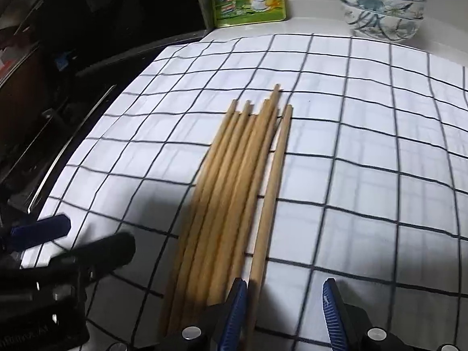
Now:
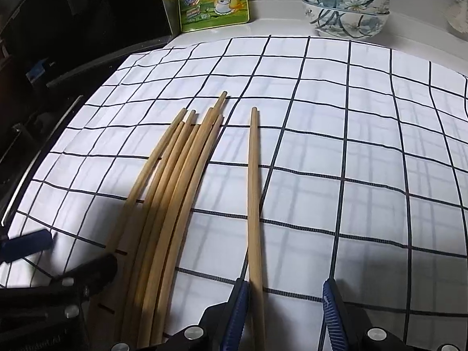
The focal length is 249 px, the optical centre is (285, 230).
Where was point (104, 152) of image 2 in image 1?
[150, 138]
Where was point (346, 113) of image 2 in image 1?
[394, 112]
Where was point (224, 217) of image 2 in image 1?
[291, 204]
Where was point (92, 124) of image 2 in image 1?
[132, 111]
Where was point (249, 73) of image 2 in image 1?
[297, 68]
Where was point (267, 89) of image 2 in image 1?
[318, 85]
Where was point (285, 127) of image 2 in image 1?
[341, 122]
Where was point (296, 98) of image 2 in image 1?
[347, 96]
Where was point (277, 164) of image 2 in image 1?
[339, 155]
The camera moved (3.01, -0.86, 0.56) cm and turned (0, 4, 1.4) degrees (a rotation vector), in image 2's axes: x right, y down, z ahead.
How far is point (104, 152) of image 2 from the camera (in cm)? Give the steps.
Match in image 1: (150, 138)
Lens distortion: too large to triangulate
Depth by eye ≈ 18.0 cm
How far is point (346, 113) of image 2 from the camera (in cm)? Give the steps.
Match in image 1: (394, 112)
Lens distortion: too large to triangulate
Depth by eye ≈ 18.8 cm
